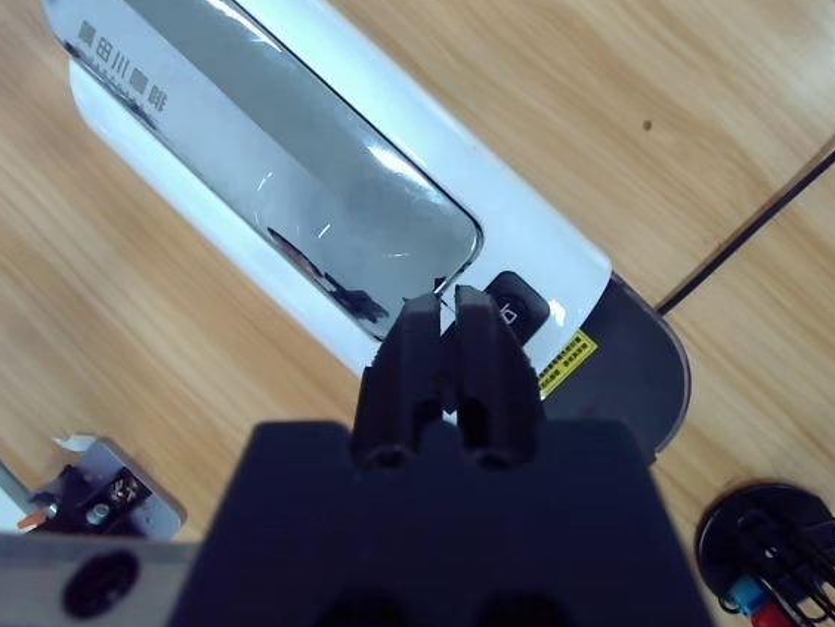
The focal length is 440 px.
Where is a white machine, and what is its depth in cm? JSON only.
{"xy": [237, 90], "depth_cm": 13.9}
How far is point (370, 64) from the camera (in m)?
0.14
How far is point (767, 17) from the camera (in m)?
0.32
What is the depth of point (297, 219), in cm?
14.1
